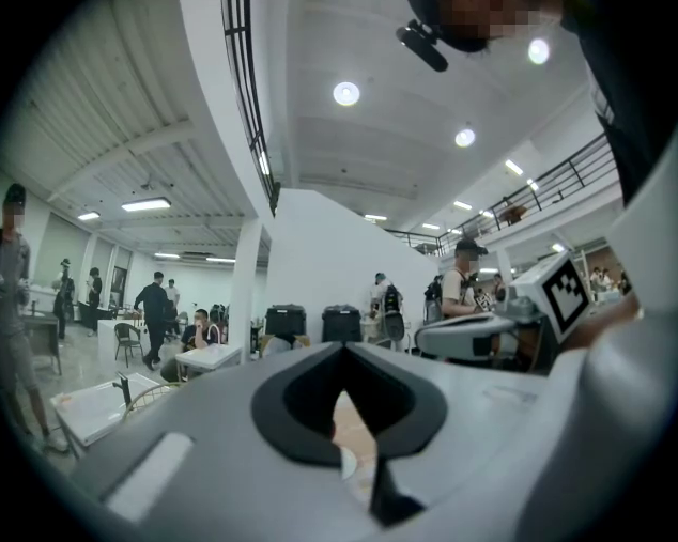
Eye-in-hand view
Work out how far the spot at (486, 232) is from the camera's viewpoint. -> 437.3 centimeters
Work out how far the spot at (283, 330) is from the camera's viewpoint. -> 212.4 centimeters
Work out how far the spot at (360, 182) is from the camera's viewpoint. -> 629.2 centimeters
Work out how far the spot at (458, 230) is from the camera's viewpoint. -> 558.9 centimeters
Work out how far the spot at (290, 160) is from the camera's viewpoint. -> 422.6 centimeters
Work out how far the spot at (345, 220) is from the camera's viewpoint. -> 364.1 centimeters
